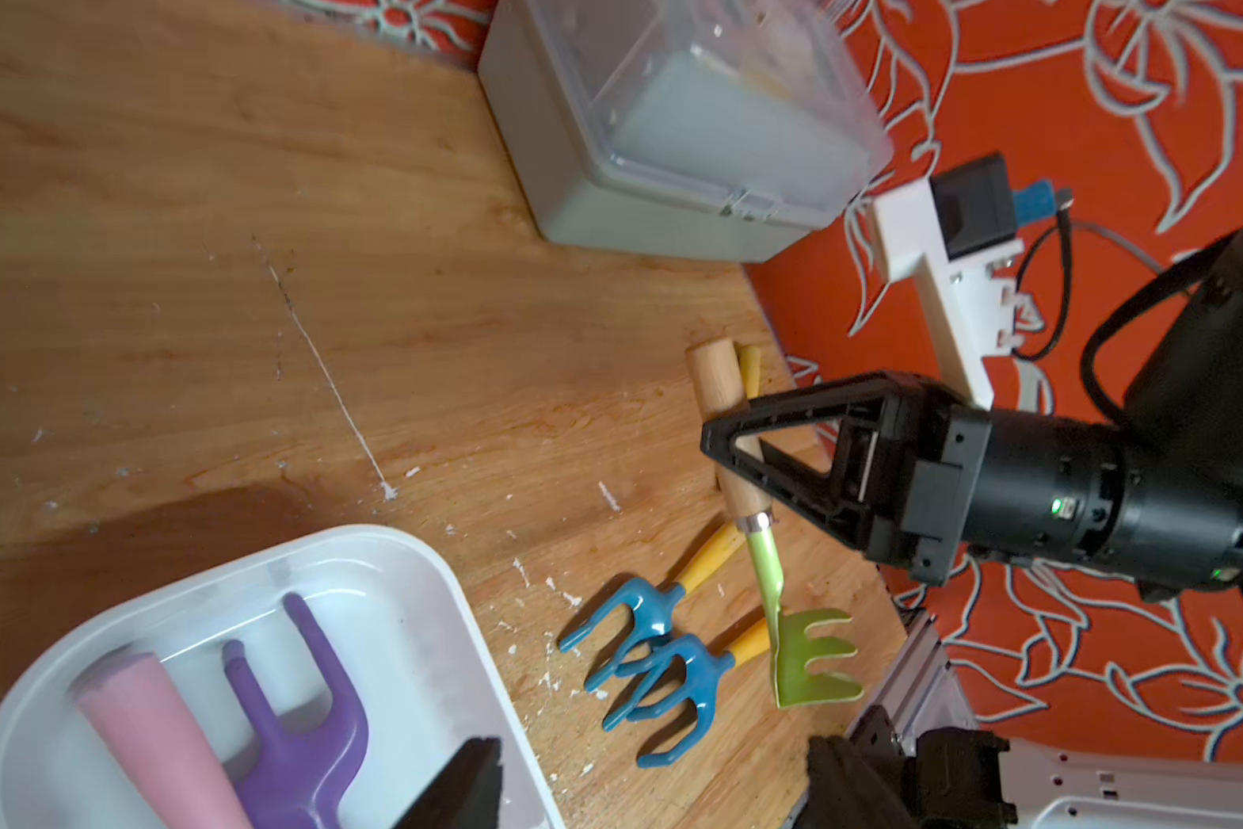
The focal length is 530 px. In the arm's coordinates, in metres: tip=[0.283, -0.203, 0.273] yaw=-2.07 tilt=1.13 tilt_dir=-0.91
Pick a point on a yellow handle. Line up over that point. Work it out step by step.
Yellow handle: pixel (699, 574)
Spot straight below the gripper: (335, 770)
Error right in the image ≈ 0.256 m
Error up in the image ≈ 0.142 m
Image right, in the arm's axes = (cos(yaw), sin(yaw)) = (cos(-2.07), sin(-2.07)) = (-0.479, -0.878)
Image up, in the arm's axes = (-sin(yaw), cos(yaw)) = (0.878, -0.479)
Move = error right × image right + error up × image up = 0.256 × (-0.479, -0.878) + 0.142 × (0.878, -0.479) = (0.002, -0.293) m
Target = tip + move = (0.283, -0.203) + (0.002, -0.293) = (0.285, -0.496) m
Distance to move = √(0.002² + (-0.293)²) = 0.293 m
Lined up already (within 0.02 m)? 0.293 ≥ 0.02, so no
